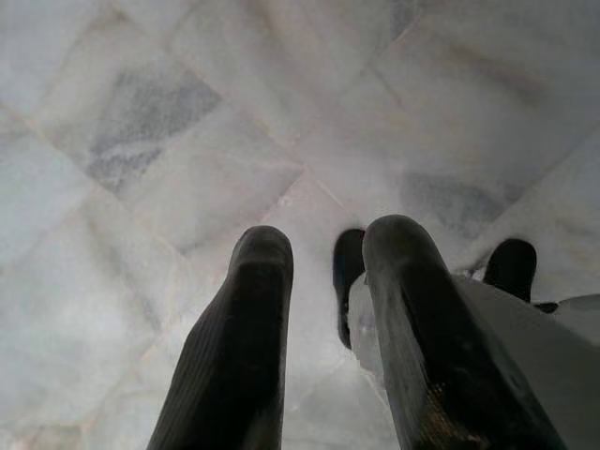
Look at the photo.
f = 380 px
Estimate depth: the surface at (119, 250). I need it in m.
0.658
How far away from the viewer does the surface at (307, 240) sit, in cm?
63.8
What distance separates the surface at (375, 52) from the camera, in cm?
61.2
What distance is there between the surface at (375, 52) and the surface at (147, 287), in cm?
54.9
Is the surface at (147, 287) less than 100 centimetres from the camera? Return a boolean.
true
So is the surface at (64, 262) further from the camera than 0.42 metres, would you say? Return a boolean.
true
